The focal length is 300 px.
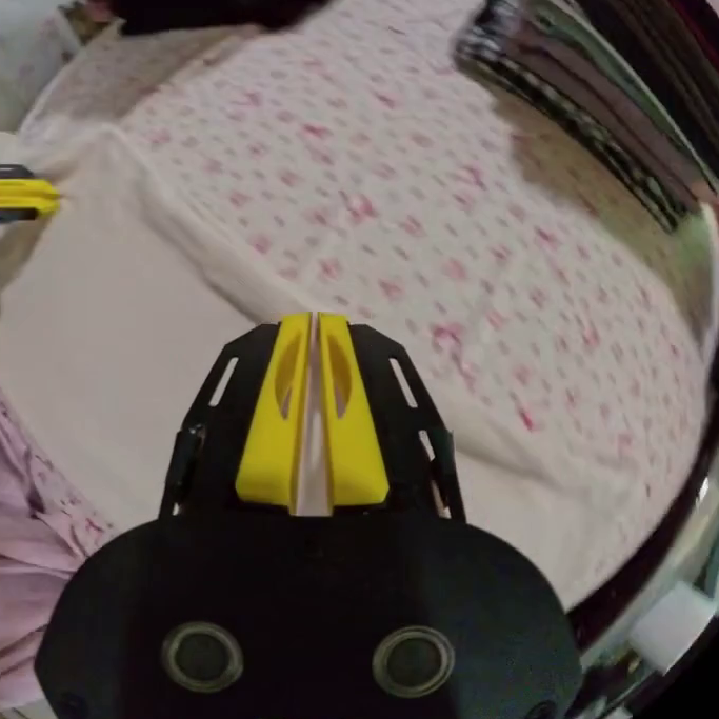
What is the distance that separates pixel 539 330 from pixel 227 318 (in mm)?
258

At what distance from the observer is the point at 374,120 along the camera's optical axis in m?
0.228

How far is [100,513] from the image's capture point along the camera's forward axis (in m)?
0.202

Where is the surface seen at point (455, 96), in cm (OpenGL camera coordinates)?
(12.0, 27.7, -23.5)

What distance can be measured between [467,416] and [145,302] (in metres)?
0.280

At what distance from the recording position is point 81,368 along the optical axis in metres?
0.194

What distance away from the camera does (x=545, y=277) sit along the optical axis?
23.5 cm

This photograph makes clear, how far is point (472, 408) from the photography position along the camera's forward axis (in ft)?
0.746

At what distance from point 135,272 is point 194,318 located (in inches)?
3.15

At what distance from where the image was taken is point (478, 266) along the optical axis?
230mm

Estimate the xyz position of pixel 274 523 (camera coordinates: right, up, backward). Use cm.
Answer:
(-1.5, -3.2, -5.1)

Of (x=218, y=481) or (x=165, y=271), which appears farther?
(x=165, y=271)

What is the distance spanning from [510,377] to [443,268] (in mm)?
103

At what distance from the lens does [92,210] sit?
0.665 ft

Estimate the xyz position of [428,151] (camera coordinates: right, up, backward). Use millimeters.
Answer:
(73, 189, -231)

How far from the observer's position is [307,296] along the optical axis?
0.215m

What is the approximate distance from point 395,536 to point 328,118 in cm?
31.8

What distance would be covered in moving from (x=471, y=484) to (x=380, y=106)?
356mm

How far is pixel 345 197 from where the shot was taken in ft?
0.735

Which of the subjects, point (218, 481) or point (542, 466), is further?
point (542, 466)
